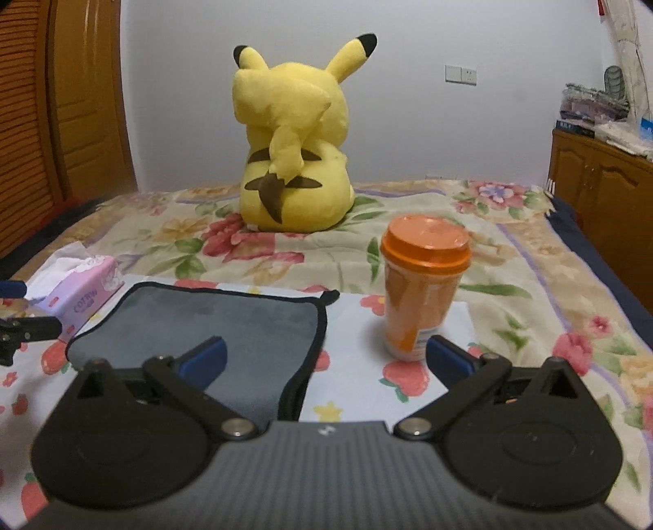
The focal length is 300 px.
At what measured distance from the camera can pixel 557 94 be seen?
1.103m

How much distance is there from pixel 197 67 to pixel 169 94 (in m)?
0.240

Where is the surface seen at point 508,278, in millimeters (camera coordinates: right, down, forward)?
(298, 17, 440)

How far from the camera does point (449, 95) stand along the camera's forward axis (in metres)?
1.272

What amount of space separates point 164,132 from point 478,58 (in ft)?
5.998

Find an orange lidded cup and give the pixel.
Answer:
[422,285]

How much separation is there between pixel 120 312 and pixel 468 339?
17.98 inches

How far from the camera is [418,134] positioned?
141.1 centimetres

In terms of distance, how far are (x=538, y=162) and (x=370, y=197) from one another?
1.309m

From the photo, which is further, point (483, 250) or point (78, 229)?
point (78, 229)

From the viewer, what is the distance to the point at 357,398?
0.262 meters

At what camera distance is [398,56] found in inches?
47.53

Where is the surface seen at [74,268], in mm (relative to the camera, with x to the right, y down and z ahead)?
(-404, 1, 352)

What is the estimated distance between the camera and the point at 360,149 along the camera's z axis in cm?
149.7

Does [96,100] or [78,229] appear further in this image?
[96,100]

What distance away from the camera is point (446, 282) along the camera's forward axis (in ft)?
0.782

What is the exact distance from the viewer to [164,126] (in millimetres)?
1498

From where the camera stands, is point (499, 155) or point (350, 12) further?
point (499, 155)
